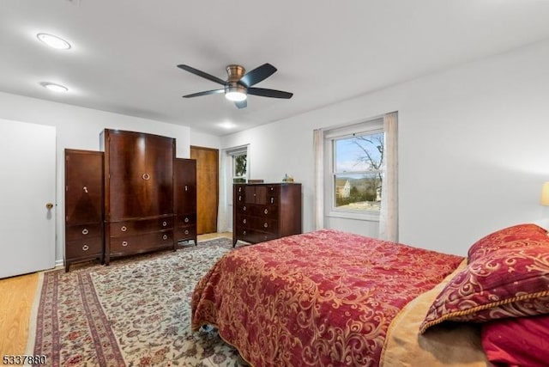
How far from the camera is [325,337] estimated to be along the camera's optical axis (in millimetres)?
1055

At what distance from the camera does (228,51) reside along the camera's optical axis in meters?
2.26

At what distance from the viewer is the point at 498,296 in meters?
0.74

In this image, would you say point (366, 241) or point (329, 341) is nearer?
point (329, 341)

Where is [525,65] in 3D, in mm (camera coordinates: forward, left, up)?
(2213, -2302, 1078)

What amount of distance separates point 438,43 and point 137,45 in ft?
8.80

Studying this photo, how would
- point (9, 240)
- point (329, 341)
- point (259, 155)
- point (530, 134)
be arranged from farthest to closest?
point (259, 155) > point (9, 240) > point (530, 134) > point (329, 341)

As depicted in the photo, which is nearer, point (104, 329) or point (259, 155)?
point (104, 329)

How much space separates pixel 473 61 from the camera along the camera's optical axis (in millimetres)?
2453

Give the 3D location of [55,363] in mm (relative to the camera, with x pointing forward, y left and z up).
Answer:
(1617, 1469, -1202)

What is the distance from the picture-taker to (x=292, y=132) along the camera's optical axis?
14.5 ft

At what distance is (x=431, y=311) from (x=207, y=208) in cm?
539

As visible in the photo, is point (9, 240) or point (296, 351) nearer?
point (296, 351)

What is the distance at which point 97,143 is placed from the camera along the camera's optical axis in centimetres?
399

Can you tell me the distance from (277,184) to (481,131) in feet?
8.33

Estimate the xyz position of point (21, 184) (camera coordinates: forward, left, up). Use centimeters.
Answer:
(315, 330, -1)

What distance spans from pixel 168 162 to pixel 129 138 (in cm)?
67

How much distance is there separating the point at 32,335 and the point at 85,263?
6.56 ft

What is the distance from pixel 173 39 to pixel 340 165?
9.39ft

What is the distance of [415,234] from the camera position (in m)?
2.89

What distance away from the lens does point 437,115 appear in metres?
2.72

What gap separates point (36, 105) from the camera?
3.50m

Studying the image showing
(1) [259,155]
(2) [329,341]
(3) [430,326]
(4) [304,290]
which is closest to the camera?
(3) [430,326]
